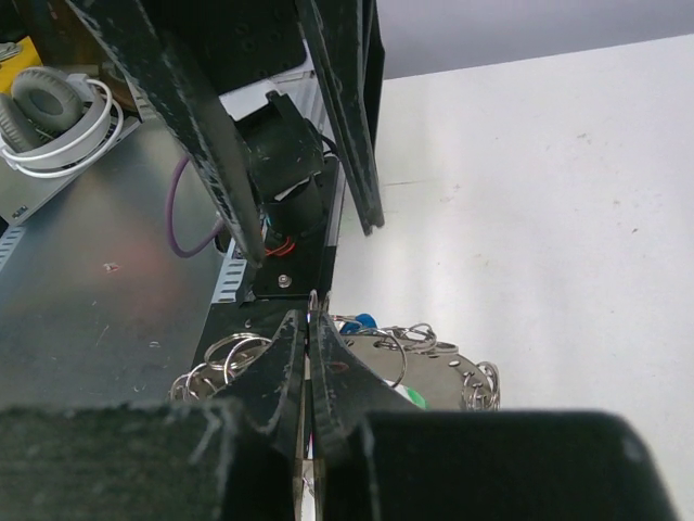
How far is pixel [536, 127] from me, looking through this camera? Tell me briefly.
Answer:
Depth: 537 millimetres.
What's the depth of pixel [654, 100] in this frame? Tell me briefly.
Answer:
Roughly 526 millimetres from the viewpoint.
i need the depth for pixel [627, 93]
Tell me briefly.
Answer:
Depth: 539 millimetres.
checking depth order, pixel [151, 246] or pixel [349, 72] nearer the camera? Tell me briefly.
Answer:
Pixel [349, 72] is in front.
